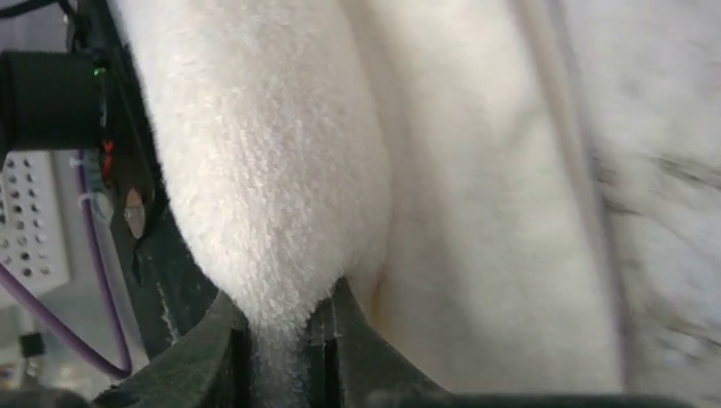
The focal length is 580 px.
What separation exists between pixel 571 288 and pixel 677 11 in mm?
57

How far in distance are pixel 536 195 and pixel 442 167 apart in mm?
25

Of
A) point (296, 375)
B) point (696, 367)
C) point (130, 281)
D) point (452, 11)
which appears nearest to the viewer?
point (296, 375)

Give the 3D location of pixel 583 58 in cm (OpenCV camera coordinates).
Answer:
(4.7, -3.1, 12.6)

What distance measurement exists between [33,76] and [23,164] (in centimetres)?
23.4

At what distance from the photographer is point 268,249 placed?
115 millimetres

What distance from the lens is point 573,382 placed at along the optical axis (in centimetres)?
12.6

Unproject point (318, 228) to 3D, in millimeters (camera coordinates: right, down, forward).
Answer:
(-9, 5, 120)

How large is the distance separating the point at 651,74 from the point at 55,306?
653 mm

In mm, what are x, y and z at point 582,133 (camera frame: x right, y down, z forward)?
(48, -15, 128)

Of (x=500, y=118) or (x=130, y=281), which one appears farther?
(x=130, y=281)

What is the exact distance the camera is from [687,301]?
0.12m

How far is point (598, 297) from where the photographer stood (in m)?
0.12

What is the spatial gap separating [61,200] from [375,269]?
0.49 m

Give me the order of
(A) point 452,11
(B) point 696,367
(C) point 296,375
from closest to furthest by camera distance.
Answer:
(C) point 296,375
(B) point 696,367
(A) point 452,11

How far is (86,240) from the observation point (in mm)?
479

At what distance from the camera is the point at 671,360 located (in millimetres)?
118

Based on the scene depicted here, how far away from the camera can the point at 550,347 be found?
0.422 ft

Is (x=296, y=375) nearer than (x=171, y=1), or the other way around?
(x=296, y=375)

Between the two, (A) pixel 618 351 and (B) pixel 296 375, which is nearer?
(B) pixel 296 375

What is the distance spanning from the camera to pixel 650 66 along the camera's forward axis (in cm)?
11.6

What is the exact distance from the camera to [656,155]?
11.7 cm

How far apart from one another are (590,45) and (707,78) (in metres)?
0.02
